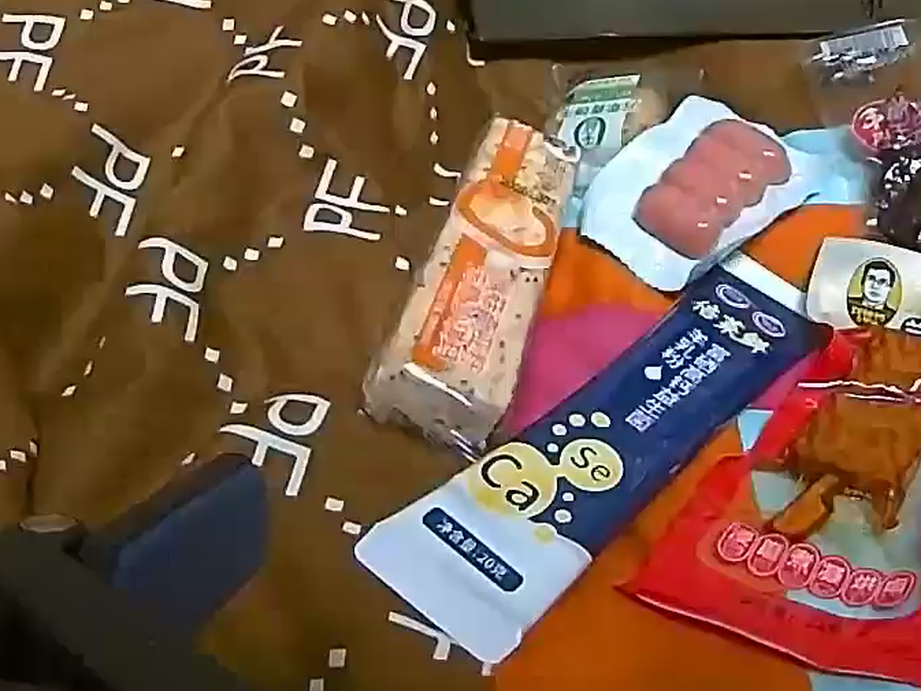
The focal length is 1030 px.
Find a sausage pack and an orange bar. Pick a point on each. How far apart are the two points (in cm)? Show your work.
Sausage pack: pixel (705, 182), depth ≈ 35.3 cm
Orange bar: pixel (479, 282), depth ≈ 29.1 cm
Offset in the image plane ≈ 7.7 cm
Depth offset = 35.3 − 29.1 = 6.2 cm
Straight-line distance = √(offset in the image plane² + depth offset²) = √(7.7² + 6.2²) = 9.9 cm
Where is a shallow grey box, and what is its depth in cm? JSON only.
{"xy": [861, 6], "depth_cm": 40.6}
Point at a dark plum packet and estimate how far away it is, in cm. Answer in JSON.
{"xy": [905, 149], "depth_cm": 35.8}
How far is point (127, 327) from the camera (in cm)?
27.0
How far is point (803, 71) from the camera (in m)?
0.388
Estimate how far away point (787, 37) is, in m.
0.424
